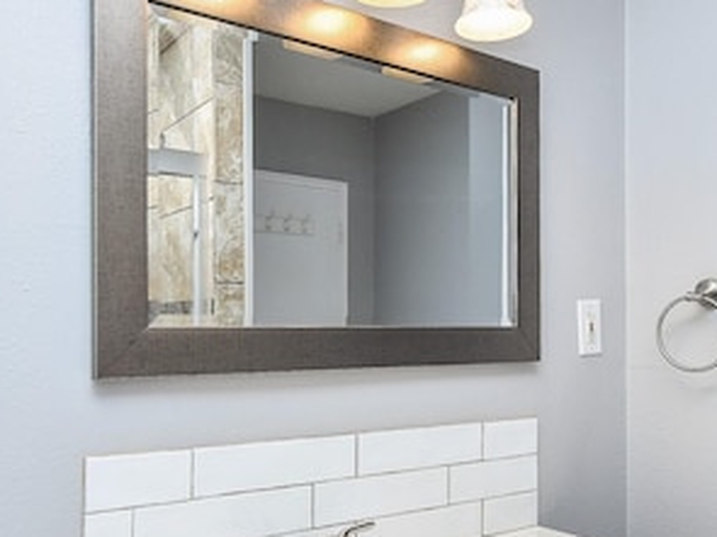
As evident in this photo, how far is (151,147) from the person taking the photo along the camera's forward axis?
40.1 inches

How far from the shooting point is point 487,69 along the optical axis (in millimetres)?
1422

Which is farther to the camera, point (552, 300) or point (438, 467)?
point (552, 300)

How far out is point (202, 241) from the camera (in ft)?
3.49

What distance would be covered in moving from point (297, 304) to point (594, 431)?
801 mm

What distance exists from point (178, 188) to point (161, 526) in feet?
1.60

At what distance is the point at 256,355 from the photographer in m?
1.08

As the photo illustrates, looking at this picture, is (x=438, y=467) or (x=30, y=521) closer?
(x=30, y=521)

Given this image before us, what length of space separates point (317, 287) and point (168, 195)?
289mm

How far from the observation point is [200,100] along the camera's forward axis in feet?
3.55

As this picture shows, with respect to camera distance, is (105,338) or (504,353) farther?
(504,353)

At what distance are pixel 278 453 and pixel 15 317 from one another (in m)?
0.44

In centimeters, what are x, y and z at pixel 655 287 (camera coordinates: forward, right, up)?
(159, 66, -5)

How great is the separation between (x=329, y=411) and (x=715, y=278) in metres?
0.87

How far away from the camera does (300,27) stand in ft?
3.87

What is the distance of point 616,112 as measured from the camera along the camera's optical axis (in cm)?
167

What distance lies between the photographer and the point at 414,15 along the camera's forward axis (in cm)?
134

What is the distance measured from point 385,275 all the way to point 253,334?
0.29 meters

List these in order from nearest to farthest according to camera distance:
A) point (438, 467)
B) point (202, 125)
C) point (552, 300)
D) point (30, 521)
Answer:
point (30, 521)
point (202, 125)
point (438, 467)
point (552, 300)

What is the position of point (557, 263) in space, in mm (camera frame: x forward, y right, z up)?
(1531, 425, 6)

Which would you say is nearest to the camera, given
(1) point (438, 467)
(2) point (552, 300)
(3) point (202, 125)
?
(3) point (202, 125)

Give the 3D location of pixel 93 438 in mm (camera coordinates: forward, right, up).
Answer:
(946, -363, -234)

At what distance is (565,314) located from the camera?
153 centimetres
